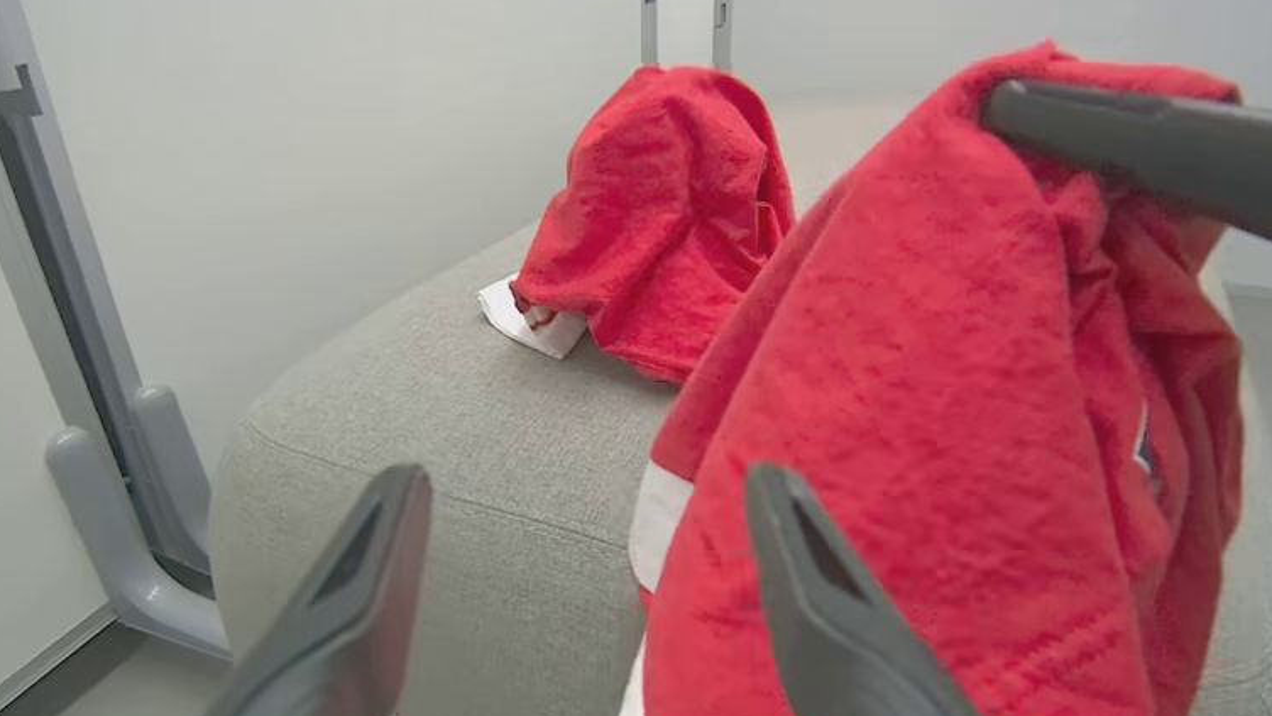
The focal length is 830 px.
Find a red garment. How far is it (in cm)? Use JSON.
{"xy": [668, 215], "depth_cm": 39.0}
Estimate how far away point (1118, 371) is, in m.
0.148
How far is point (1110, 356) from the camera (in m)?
0.149
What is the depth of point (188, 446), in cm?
74.4
